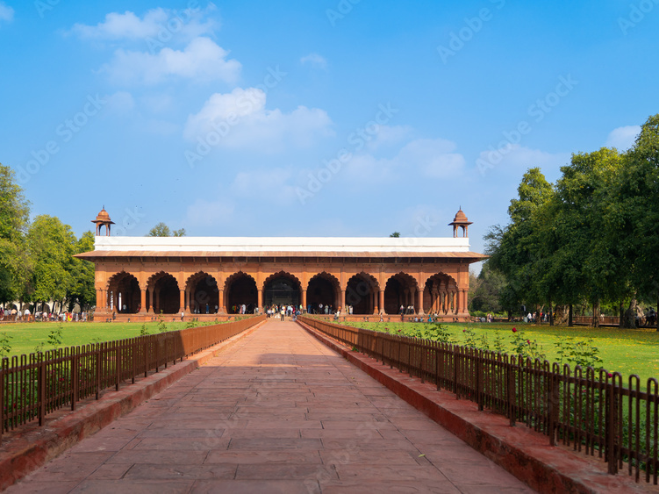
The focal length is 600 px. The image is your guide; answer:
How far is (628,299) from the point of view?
34363 mm

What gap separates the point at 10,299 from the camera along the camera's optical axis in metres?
45.6

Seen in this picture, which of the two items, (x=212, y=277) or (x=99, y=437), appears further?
(x=212, y=277)

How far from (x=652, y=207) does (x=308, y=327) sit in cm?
1586

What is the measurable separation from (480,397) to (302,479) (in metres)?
2.72

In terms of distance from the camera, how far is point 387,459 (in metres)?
4.91

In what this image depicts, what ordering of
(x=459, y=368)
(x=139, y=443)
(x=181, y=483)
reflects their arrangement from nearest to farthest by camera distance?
(x=181, y=483), (x=139, y=443), (x=459, y=368)

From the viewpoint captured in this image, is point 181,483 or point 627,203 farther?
point 627,203

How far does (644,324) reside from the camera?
42009 mm

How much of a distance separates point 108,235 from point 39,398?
45016 mm

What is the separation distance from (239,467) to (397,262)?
43.1 metres

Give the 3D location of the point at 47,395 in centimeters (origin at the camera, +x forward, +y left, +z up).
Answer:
(556, 271, -143)

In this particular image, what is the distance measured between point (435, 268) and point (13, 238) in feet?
105

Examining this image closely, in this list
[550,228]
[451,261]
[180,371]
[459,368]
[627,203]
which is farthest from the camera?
[451,261]

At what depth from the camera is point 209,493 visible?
3867mm

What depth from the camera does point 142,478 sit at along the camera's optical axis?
419 cm

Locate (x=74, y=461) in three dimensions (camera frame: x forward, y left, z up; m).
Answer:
(4.69, 2.06, -1.73)

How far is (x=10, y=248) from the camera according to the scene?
3890cm

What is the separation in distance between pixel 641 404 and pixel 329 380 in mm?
4510

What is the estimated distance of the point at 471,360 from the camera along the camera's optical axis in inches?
260

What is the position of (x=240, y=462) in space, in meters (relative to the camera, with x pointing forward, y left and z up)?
(4.66, 0.70, -1.70)

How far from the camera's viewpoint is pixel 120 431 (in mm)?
5862

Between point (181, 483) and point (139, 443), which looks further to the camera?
point (139, 443)
